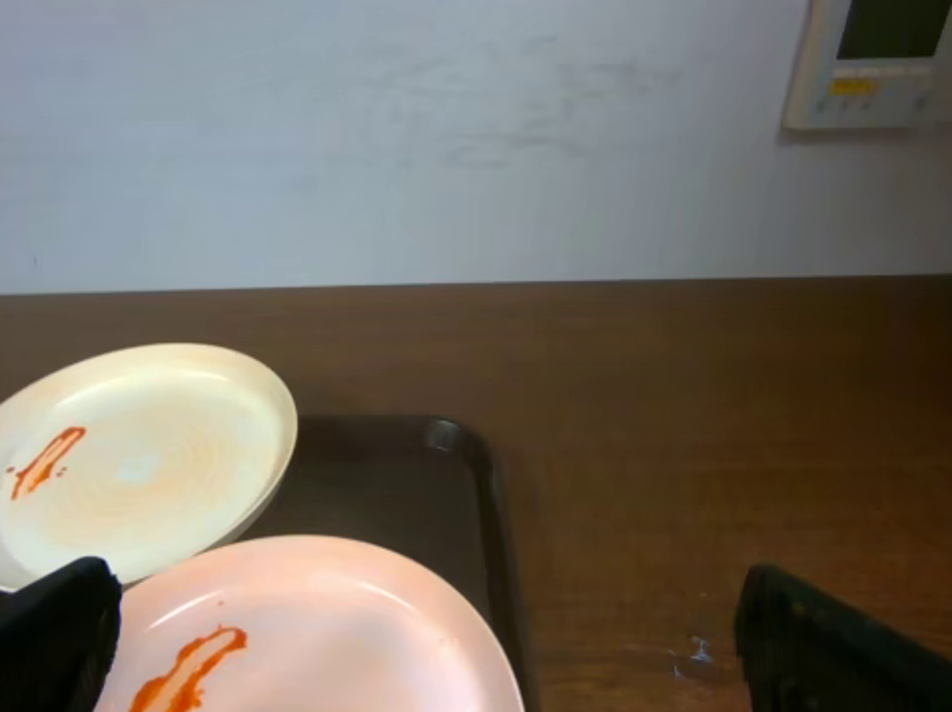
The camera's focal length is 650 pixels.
Which side should I shove the white plate at column 120, row 467 from, left or right, so it slides out of the frame across the closer side edge? Return JSON.
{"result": "right"}
Right or left: which direction should I push the white plate at column 120, row 467 to widen its gap from the photo's centre line? Return JSON.
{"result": "left"}
